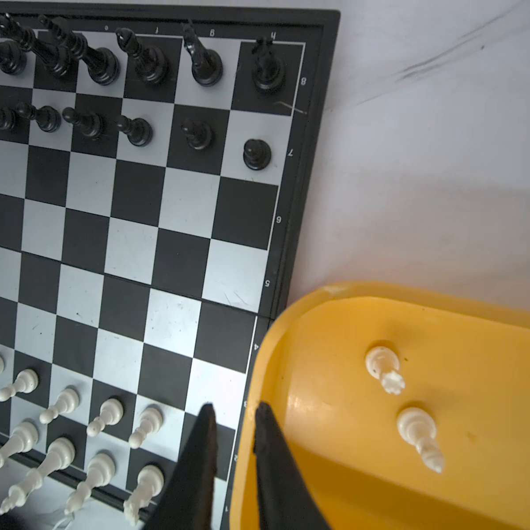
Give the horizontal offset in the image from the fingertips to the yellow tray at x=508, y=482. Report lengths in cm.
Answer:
It comes to 15.7 cm right.
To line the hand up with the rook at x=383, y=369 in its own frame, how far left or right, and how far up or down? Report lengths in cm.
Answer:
Move the gripper 8.4 cm right and 4.0 cm down.
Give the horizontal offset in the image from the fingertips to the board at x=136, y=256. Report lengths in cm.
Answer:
It comes to 6.1 cm left.
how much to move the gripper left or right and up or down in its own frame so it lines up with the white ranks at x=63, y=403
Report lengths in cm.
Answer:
Go 11.7 cm left and 9.6 cm down.
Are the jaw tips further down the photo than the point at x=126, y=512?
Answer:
No.
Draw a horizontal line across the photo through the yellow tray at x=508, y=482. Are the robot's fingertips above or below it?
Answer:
The robot's fingertips appear above the yellow tray at x=508, y=482 in the photo.
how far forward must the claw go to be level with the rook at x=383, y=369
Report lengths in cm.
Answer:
5.5 cm or so.
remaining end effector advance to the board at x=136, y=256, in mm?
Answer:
Approx. 111 mm.
